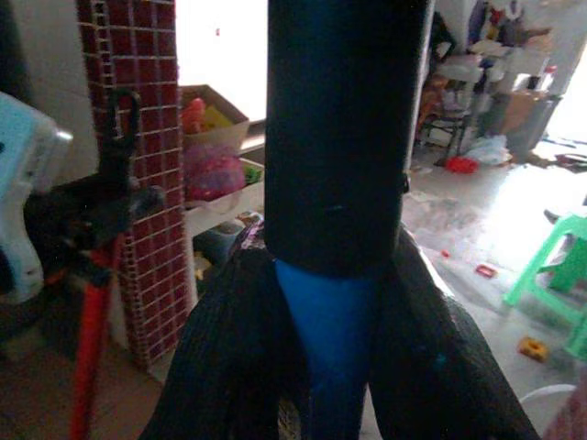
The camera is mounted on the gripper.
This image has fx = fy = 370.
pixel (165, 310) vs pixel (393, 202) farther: pixel (165, 310)
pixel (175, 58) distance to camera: 31.1 inches
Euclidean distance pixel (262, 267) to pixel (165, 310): 40.0 inches
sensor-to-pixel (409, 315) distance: 2.4 inches
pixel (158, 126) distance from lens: 31.6 inches
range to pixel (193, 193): 42.1 inches
